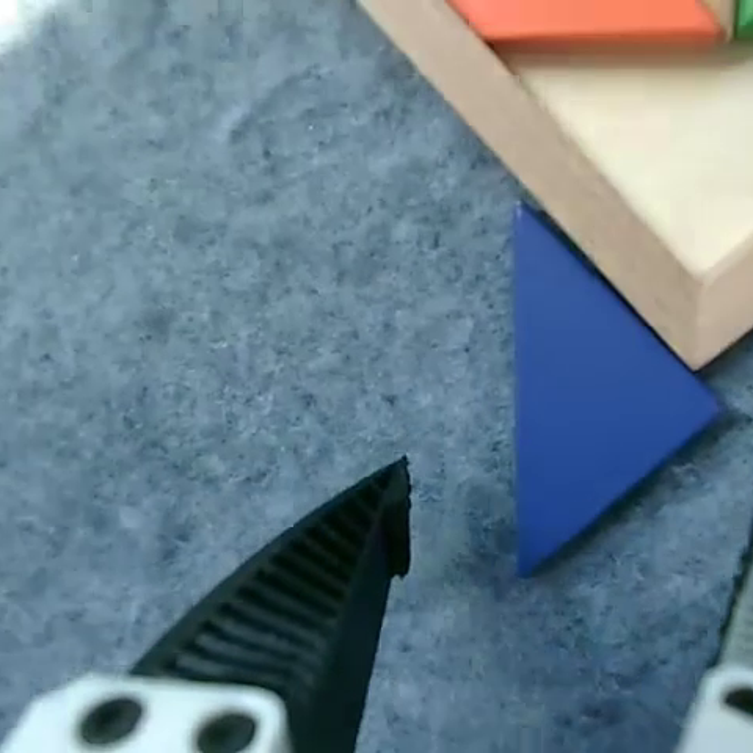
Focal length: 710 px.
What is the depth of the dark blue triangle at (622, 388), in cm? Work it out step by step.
True size ~ 3.1 cm
Edge pixels: (515, 389), (710, 388)
Apparent size = sqrt((710 - 515)**2 + (389 - 388)**2) = 195 px
Depth = focal length * true size / apparent size = 710 * 3.1 / 195 = 11.3 cm
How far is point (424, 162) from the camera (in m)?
0.121
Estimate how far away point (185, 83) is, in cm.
12.5
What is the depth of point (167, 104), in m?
0.126
